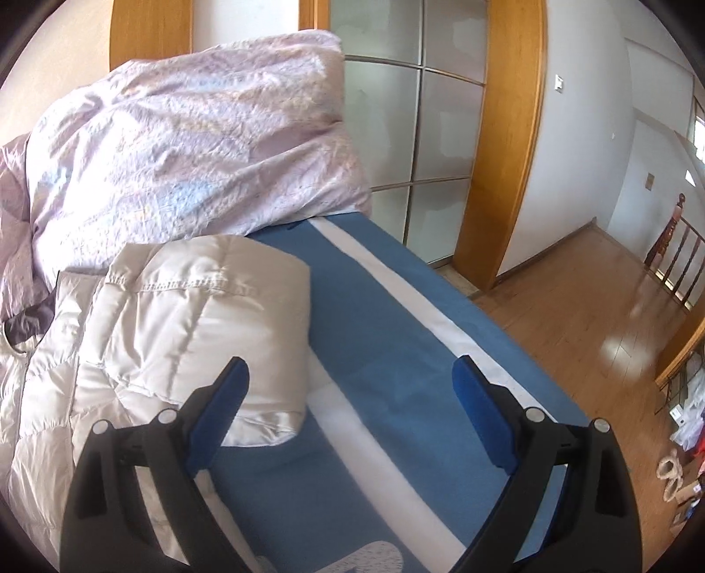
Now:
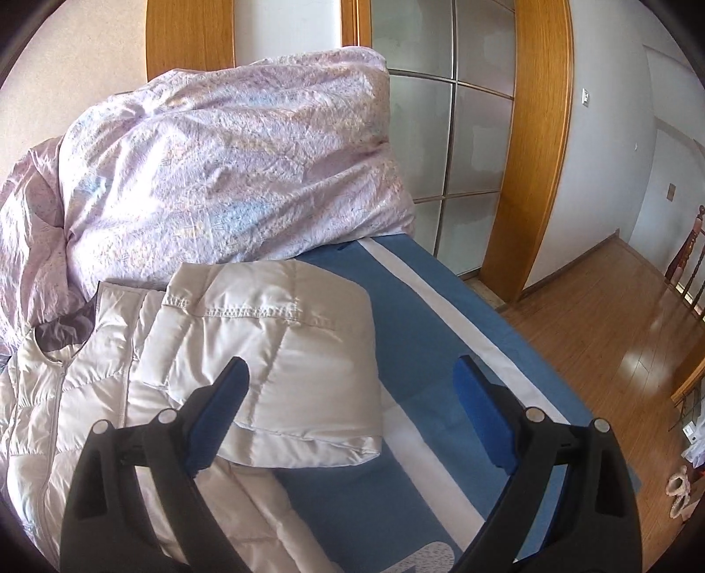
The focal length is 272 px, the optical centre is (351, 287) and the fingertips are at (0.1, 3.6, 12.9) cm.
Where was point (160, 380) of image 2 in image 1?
[98, 357]
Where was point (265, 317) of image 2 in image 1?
[191, 288]
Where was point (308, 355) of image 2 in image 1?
[227, 323]
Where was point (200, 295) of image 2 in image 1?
[139, 273]
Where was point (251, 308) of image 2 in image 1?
[180, 280]
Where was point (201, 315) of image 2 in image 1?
[137, 291]
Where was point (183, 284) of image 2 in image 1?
[123, 262]
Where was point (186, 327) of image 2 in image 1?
[122, 303]
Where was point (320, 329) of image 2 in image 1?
[243, 297]
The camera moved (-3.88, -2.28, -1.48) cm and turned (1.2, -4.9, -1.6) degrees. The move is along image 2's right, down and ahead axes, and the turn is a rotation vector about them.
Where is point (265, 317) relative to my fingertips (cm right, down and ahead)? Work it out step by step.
Same point in image 1: (191, 288)
Lens distortion: too large to triangulate
Depth ≈ 20.6 cm
Right of the camera ≈ -6.7 cm
Down from the camera ≈ 2.3 cm
Offset = (right, down, depth) - fingertips = (-6.7, 2.3, 20.6) - (0.1, 3.6, 12.9) = (-6.8, -1.3, 7.7) cm
Is that point where the fingertips would close? no
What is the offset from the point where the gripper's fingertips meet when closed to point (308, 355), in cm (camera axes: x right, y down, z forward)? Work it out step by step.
Same point in image 1: (227, 323)
Lens distortion: too large to triangulate
Depth ≈ 18.8 cm
Right of the camera ≈ -3.1 cm
Down from the camera ≈ 4.8 cm
Offset = (right, down, depth) - fingertips = (-3.1, 4.8, 18.8) - (0.1, 3.6, 12.9) = (-3.2, 1.2, 5.9) cm
Is that point where the fingertips would close? no
